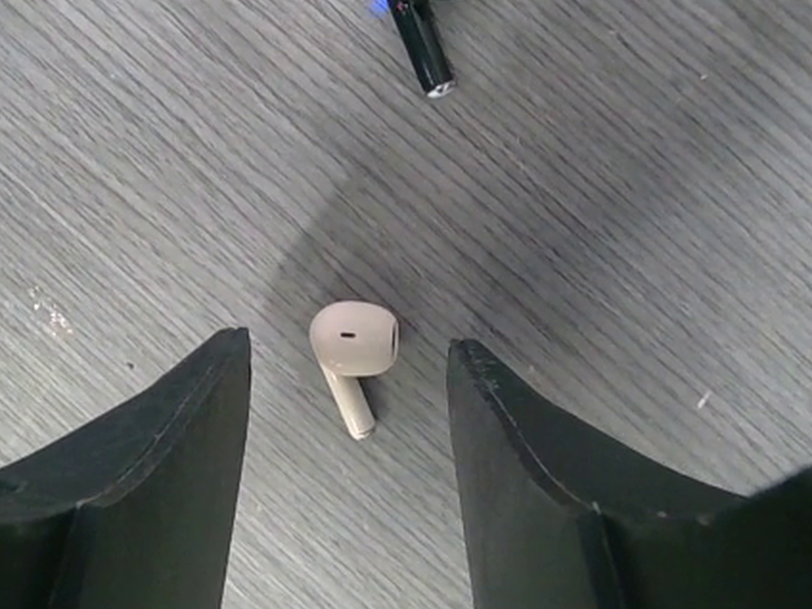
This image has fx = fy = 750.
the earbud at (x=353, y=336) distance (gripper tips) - 0.5 centimeters.
